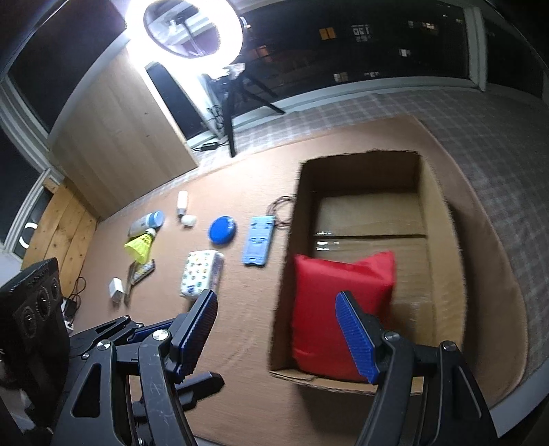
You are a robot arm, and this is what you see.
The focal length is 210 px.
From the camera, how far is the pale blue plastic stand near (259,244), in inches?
11.3in
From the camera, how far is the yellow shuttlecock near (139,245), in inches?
14.2in
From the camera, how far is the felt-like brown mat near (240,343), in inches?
9.2in
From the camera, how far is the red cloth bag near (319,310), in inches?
6.7in
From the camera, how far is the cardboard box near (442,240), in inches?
6.4in
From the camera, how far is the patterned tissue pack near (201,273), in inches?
10.8in
